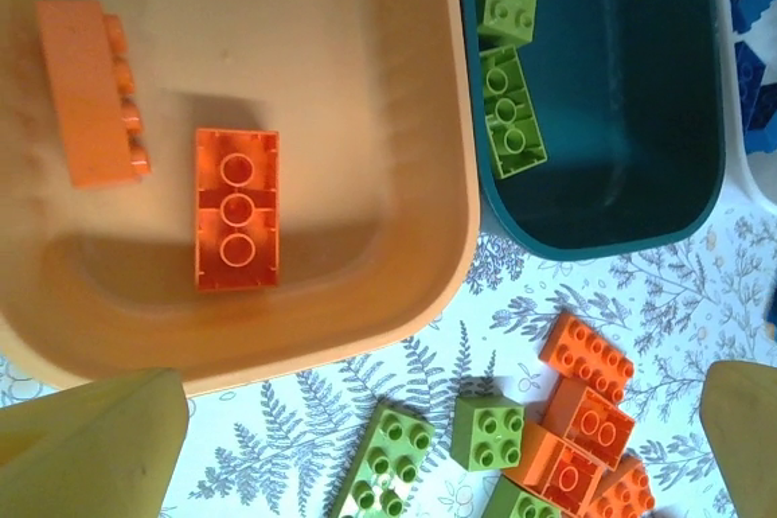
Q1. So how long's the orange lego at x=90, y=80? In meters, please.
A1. 0.063m

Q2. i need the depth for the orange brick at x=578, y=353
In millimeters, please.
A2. 309mm

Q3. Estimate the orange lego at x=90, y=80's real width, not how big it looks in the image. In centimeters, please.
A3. 2.7cm

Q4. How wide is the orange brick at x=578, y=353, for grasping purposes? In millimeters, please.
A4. 28mm

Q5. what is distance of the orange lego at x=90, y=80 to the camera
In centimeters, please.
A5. 17.7cm

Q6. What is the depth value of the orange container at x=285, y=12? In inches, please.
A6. 9.4in

